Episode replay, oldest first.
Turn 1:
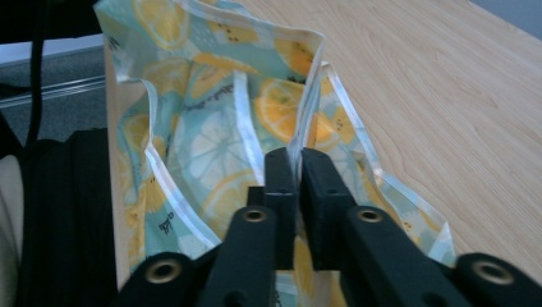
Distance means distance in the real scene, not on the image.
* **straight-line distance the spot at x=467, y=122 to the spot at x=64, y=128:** 126.3 centimeters.
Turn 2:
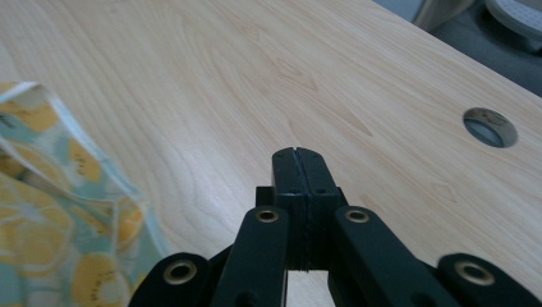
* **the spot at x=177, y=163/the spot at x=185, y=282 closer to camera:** The spot at x=185, y=282.
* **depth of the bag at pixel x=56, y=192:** 19.3 centimeters.
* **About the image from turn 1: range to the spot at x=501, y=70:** 36.3 centimeters.
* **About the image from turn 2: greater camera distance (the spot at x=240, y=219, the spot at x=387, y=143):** The spot at x=387, y=143.
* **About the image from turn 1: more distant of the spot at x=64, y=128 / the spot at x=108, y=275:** The spot at x=64, y=128.
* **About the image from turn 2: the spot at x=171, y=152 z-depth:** 23.2 centimeters.
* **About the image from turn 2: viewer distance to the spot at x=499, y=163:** 24.3 centimeters.
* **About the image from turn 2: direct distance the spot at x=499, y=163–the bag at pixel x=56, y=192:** 35.5 centimeters.
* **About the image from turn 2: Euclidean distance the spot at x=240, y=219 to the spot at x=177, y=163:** 7.2 centimeters.
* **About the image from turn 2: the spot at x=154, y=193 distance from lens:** 21.1 centimeters.
